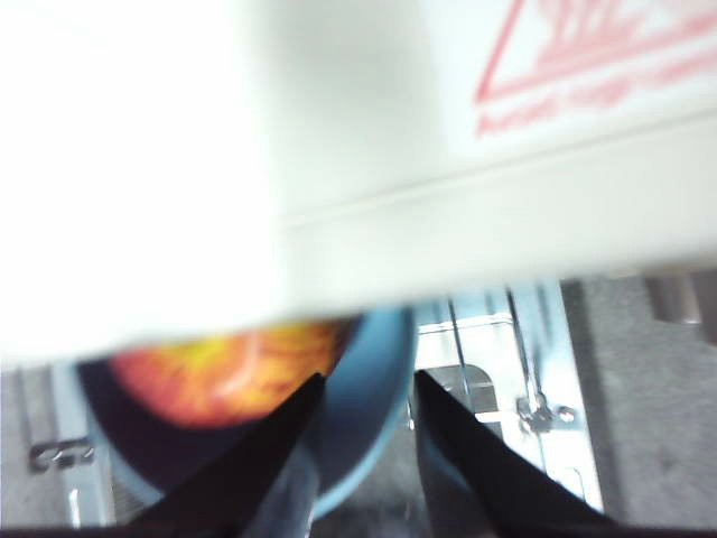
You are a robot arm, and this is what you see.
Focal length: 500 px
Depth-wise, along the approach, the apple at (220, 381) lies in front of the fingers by 0.01 metres.
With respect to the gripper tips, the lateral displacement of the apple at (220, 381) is 0.04 metres to the left.
